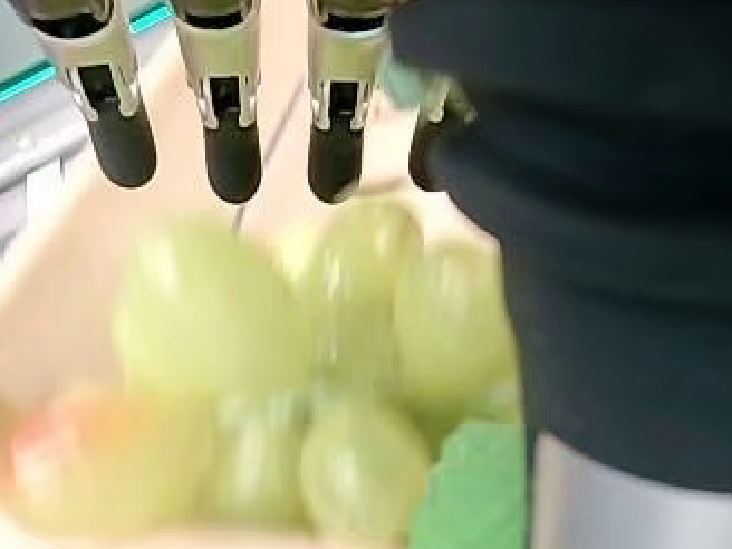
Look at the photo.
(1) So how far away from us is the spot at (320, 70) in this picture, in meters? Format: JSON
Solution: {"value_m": 0.156}
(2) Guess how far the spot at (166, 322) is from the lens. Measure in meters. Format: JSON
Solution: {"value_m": 0.141}
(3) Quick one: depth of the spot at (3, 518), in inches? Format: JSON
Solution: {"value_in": 4.6}
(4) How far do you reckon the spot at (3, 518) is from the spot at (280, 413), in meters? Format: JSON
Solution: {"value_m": 0.054}
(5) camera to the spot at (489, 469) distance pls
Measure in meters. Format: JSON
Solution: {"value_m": 0.096}
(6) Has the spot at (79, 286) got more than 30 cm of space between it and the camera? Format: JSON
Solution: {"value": false}
